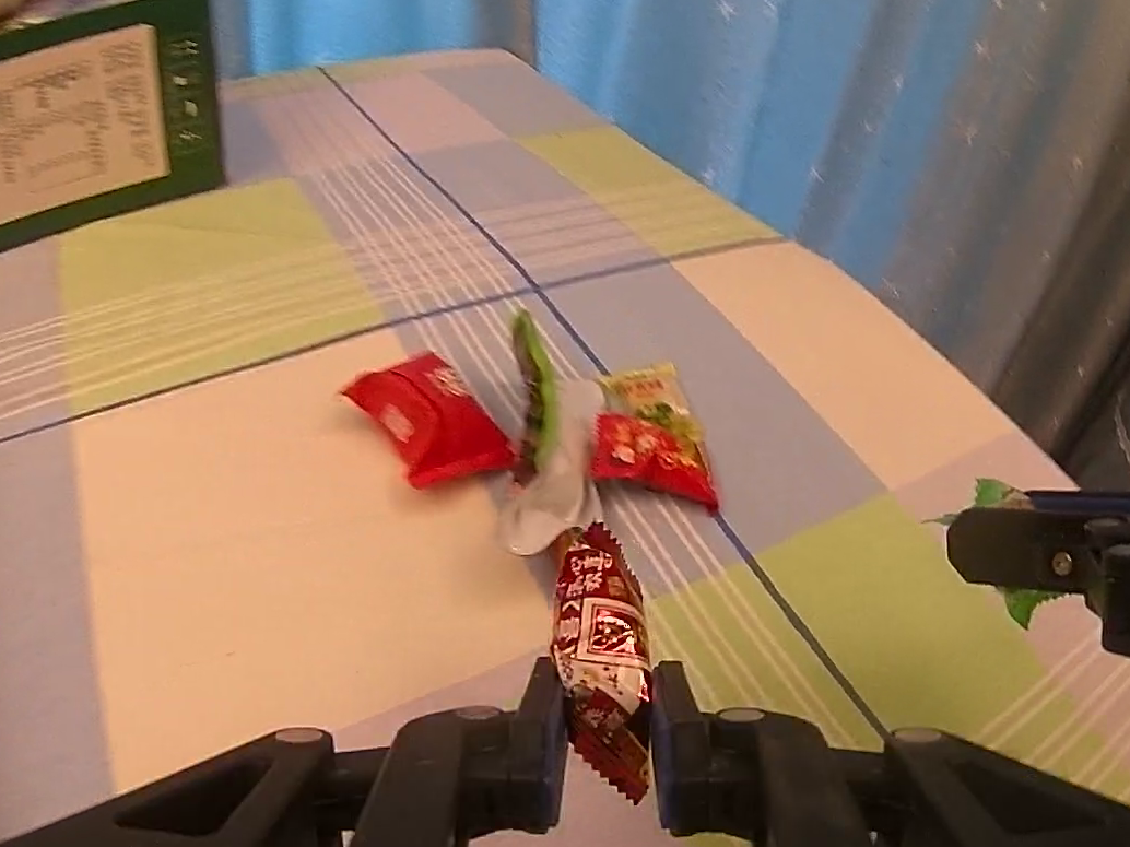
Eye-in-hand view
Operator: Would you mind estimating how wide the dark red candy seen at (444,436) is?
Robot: 34 millimetres.
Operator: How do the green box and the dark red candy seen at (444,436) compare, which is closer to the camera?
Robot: The dark red candy.
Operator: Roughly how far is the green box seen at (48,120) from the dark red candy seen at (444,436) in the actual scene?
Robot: 309 millimetres.
